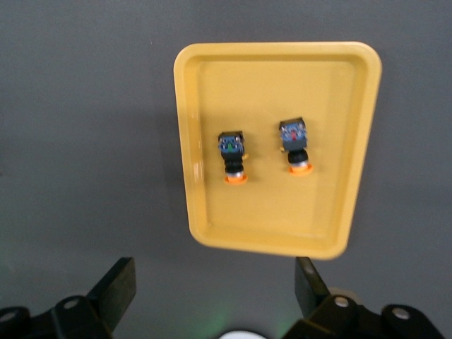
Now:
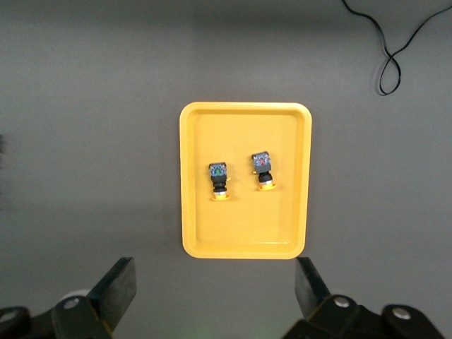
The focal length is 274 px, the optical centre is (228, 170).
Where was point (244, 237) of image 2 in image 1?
[267, 226]
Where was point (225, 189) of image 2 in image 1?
[241, 168]
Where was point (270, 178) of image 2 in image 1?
[305, 157]
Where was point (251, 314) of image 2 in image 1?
[272, 305]
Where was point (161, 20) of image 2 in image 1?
out of view
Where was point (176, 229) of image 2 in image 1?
[182, 209]
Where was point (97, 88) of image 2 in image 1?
[66, 25]
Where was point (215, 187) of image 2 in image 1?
[227, 166]
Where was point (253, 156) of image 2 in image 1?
[281, 125]
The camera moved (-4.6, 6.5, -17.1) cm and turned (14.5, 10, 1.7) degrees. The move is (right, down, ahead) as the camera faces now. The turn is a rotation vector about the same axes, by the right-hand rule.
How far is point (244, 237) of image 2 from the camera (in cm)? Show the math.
Same point in image 1: (267, 226)
Lens distortion: small
Without the rotation = (267, 226) rotated by (-14.5, -10, -1.7) degrees = (223, 302)
Parallax in y = 302 - 237 = 65 px
Pixels from centre = 302 - 170 = 132 px
Depth = (focal length * move down - pixels from centre * move ahead) / parallax = (274 * 6.5 - 132 * (-17.1)) / 65 = (1781 - (-2257.2)) / 65 = 4038.2 / 65 = 62.1 cm
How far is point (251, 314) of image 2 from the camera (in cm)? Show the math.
Same point in image 1: (272, 305)
Lens distortion: small
Without the rotation = (272, 305) rotated by (-14.5, -10, -1.7) degrees = (233, 402)
Parallax in y = 402 - 314 = 88 px
Pixels from centre = 402 - 170 = 232 px
Depth = (focal length * move down - pixels from centre * move ahead) / parallax = (274 * 6.5 - 232 * (-17.1)) / 88 = (1781 - (-3967.2)) / 88 = 5748.2 / 88 = 65.3 cm
